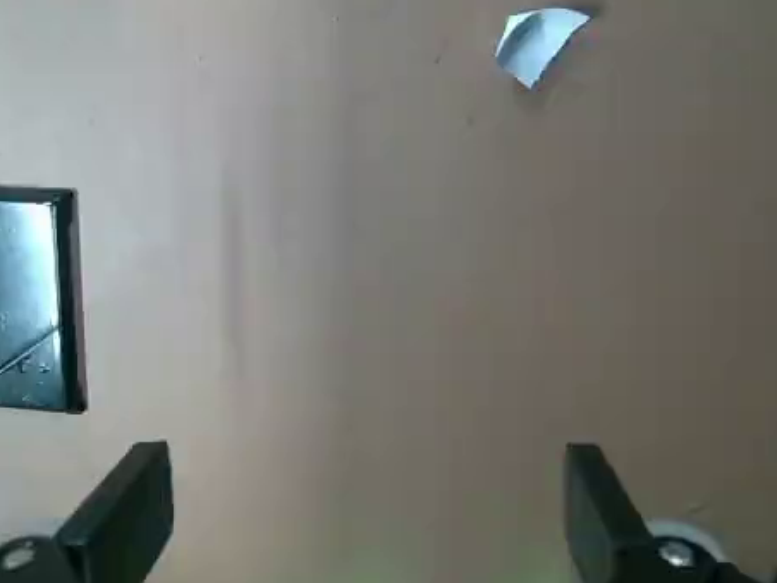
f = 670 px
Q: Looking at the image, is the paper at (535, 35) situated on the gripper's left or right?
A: Should be right.
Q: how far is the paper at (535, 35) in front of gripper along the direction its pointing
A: Around 15.1 in forward.
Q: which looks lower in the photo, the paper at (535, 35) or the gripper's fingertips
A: The gripper's fingertips are lower in the photo.
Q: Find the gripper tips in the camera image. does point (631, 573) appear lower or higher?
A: In the camera image, point (631, 573) appears lower than the gripper tips.
